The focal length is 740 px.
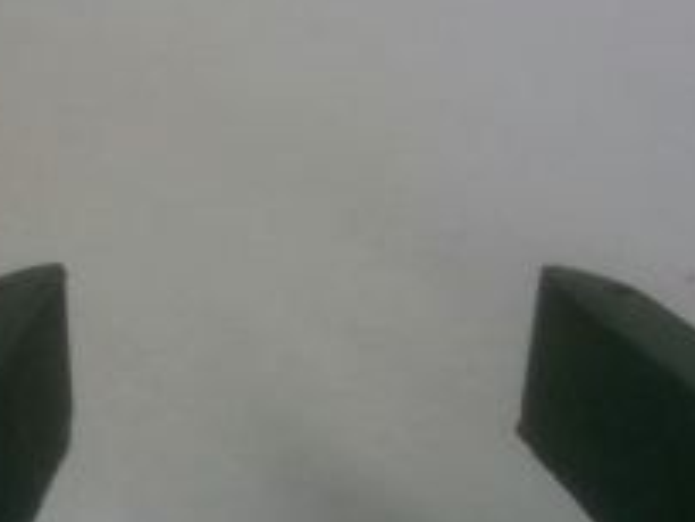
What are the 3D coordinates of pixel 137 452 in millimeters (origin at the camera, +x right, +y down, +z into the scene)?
(-48, 44, 165)

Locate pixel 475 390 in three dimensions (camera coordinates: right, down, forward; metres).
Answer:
(0.029, 0.030, 0.177)

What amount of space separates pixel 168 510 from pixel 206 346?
4.1 cm

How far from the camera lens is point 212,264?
19.5 centimetres

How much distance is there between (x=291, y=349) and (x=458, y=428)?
0.139ft

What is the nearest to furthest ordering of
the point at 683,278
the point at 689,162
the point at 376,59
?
the point at 683,278
the point at 689,162
the point at 376,59

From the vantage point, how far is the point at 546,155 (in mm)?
218

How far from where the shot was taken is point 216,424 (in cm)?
17.0

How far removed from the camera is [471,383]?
17.8cm

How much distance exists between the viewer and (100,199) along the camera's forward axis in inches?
8.11

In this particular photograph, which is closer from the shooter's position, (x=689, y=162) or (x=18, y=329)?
(x=18, y=329)

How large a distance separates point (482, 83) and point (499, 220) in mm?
52

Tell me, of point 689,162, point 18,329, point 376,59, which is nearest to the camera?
point 18,329

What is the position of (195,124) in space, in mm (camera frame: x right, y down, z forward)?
(-47, -42, 223)

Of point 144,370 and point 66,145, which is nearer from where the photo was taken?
point 144,370

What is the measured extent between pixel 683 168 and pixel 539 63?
0.173 feet

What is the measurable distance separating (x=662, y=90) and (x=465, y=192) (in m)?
0.071

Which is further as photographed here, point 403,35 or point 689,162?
point 403,35

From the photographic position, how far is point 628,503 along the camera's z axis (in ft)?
0.285

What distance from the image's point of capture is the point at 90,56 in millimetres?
241

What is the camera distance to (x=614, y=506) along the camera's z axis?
8.9cm

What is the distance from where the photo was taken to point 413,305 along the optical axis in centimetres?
18.9

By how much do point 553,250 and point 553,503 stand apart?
65mm
